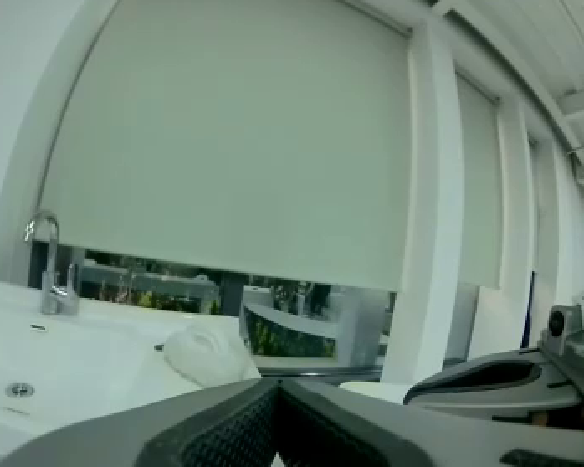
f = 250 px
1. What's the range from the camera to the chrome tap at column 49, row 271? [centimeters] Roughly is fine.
Roughly 46 centimeters from the viewpoint.
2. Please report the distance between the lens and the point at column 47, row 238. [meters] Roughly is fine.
Somewhere near 0.64 meters.
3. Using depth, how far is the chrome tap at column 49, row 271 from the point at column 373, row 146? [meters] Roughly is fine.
1.27 meters or so.
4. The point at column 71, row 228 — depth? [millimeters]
Depth: 671 millimeters.
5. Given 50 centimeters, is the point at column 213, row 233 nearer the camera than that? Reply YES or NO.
NO.
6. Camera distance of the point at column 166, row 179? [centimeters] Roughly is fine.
Approximately 80 centimeters.
